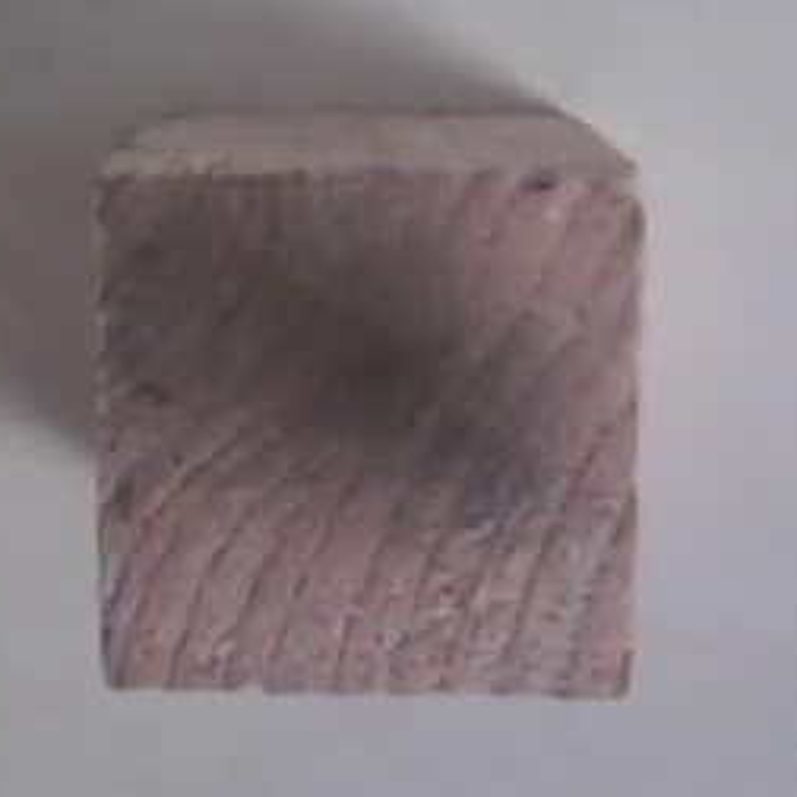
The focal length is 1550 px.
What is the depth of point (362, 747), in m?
0.20
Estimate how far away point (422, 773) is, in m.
0.20
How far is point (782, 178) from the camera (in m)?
0.19
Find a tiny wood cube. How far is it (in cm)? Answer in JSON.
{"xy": [368, 377], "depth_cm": 14.1}
